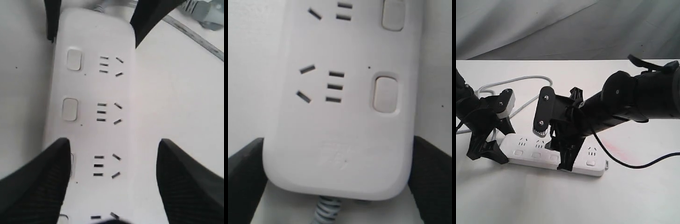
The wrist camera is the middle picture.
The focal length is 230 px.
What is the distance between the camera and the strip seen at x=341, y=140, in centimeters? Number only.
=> 10.5
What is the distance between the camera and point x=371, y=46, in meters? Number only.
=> 0.112
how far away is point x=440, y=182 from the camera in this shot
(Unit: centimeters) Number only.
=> 9.0
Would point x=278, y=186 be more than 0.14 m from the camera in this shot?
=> no
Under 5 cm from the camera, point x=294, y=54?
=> no
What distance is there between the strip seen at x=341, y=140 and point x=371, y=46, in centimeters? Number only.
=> 4.8
